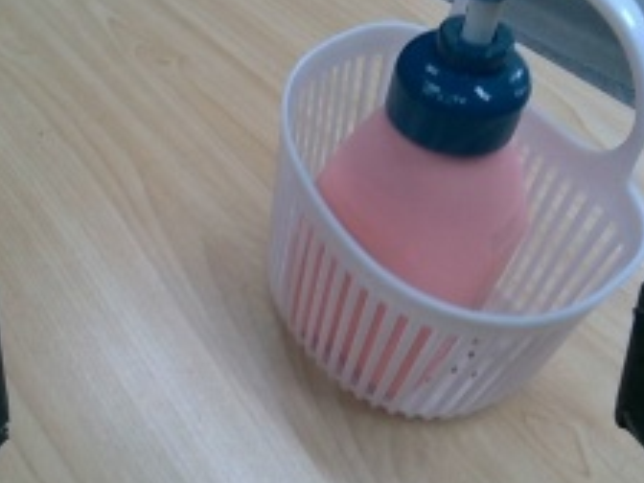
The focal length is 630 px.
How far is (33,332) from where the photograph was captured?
0.254 meters

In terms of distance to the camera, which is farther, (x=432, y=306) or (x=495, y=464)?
(x=495, y=464)

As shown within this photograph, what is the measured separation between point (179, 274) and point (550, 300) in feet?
0.511

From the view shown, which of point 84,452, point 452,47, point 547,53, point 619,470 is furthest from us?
point 547,53

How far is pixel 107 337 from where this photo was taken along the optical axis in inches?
10.10

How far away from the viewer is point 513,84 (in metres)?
0.172

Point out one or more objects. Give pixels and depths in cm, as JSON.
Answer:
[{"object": "pink pump bottle", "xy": [429, 202], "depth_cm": 18.5}]

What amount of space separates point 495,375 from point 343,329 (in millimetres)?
52

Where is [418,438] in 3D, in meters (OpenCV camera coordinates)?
(0.037, 0.077, 0.245)

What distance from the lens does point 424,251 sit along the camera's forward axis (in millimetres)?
190

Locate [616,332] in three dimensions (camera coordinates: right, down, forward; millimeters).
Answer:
(129, 40, 289)

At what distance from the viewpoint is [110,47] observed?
389 mm

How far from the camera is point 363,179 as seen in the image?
7.60 inches

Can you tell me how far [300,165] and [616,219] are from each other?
4.08 inches

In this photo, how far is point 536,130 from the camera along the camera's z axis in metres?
0.229

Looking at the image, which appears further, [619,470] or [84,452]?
[619,470]

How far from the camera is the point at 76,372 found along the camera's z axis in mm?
245

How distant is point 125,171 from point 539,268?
0.671ft
